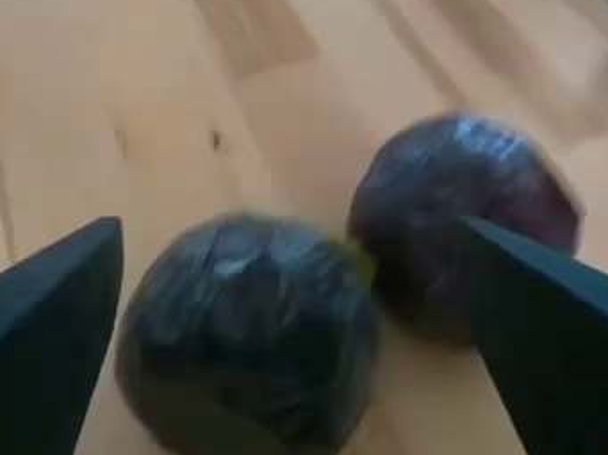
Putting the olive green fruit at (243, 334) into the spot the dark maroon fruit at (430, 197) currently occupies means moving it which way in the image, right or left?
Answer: right
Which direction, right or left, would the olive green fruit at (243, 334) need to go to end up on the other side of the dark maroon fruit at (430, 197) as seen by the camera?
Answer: right
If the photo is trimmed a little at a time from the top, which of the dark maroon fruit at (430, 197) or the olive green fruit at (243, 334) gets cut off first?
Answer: the dark maroon fruit
